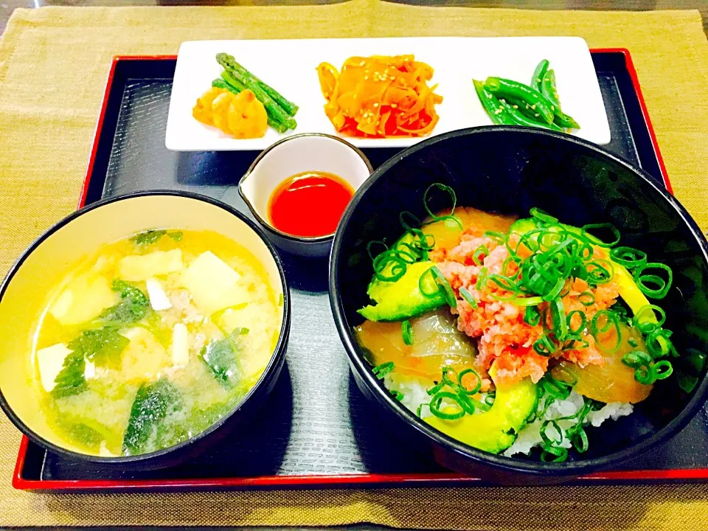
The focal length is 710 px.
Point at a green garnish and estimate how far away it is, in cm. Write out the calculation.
Pixel: (149, 414)
Edge pixels: (125, 454), (169, 380)
Size in the image = √((169 − 125)² + (454 − 380)²) = 86 px
Physical size ≈ 3.6 cm
Depth = focal length × physical size / size in the image = 710 × 3.6 / 86 = 29.7 cm
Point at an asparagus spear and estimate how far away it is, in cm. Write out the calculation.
Pixel: (256, 90)
Edge pixels: (217, 54), (295, 127)
Size in the image = √((295 − 217)² + (127 − 54)²) = 107 px
Physical size ≈ 6.5 cm
Depth = focal length × physical size / size in the image = 710 × 6.5 / 107 = 43.1 cm
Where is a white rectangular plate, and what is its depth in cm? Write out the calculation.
Pixel: (434, 51)
Edge pixels: (172, 88), (593, 74)
Size in the image = √((593 − 172)² + (88 − 74)²) = 421 px
Physical size ≈ 26.4 cm
Depth = focal length × physical size / size in the image = 710 × 26.4 / 421 = 44.5 cm
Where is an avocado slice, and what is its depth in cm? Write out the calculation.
Pixel: (496, 418)
Edge pixels: (453, 437), (538, 396)
Size in the image = √((538 − 453)² + (437 − 396)²) = 94 px
Physical size ≈ 3.5 cm
Depth = focal length × physical size / size in the image = 710 × 3.5 / 94 = 26.4 cm
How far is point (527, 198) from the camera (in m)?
0.32
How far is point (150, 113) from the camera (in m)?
0.43
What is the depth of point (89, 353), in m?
0.31
